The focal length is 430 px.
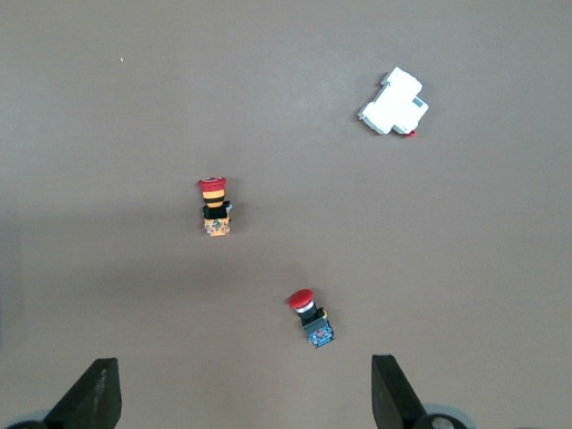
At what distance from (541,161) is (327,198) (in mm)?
303

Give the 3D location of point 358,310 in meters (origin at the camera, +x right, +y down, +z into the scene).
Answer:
(0.106, 0.142, 0.636)

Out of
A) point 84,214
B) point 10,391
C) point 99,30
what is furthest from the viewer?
point 10,391

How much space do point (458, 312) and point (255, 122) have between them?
1.327ft

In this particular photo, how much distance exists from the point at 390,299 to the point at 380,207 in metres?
0.138

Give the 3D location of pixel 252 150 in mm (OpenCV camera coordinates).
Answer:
(-47, -89, 593)

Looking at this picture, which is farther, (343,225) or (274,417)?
(274,417)

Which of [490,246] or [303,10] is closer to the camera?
[303,10]

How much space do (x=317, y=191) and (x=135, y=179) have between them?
25.6 centimetres

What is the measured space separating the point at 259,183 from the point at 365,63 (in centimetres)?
21.6

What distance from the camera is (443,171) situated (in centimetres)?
60.4

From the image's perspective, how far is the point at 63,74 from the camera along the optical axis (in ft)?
1.865

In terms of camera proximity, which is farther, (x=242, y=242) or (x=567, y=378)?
(x=567, y=378)

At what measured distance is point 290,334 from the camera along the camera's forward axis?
640 mm

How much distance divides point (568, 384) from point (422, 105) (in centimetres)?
48.5

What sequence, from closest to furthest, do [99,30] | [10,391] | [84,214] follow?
[99,30], [84,214], [10,391]

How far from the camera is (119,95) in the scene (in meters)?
0.575

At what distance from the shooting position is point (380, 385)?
0.136 metres

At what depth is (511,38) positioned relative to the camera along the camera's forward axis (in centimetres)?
57.5

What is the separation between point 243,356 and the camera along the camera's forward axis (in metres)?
0.644

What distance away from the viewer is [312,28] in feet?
1.861

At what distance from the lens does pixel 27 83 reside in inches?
22.42

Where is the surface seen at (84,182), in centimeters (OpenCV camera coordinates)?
(-28.4, -4.5, 59.4)
